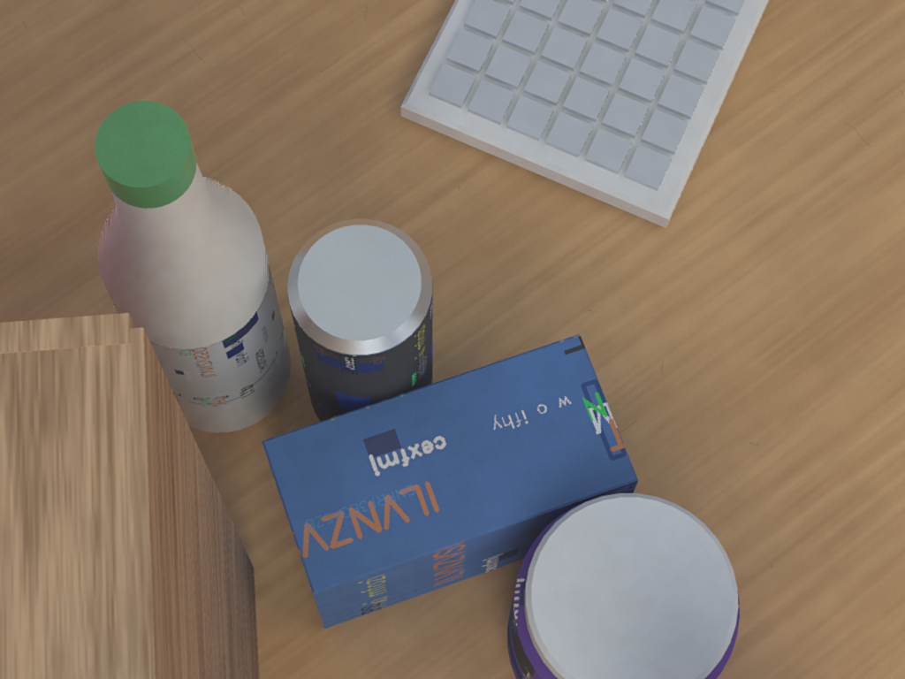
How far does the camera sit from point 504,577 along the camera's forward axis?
0.775 meters

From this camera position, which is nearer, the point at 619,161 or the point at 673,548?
the point at 673,548

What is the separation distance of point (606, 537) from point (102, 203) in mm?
291

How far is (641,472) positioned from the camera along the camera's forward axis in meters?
0.790

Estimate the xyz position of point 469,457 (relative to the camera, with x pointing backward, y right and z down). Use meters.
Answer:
(-0.711, 0.007, 0.045)

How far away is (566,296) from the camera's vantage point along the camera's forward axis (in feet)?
2.675

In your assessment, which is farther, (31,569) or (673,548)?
(673,548)

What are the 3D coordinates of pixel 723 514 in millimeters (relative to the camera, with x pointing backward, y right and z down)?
(-785, 115, 74)

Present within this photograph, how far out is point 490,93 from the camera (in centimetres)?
82.7

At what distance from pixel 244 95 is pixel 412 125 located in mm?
78

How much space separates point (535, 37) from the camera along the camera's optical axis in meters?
0.836

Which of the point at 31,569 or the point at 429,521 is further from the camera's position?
the point at 429,521

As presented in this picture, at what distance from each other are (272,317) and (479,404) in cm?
8.7

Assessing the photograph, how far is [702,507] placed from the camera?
0.786 meters

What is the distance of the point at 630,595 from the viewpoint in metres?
0.674

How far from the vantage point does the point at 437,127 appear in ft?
2.737

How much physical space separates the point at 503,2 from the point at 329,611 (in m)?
0.293
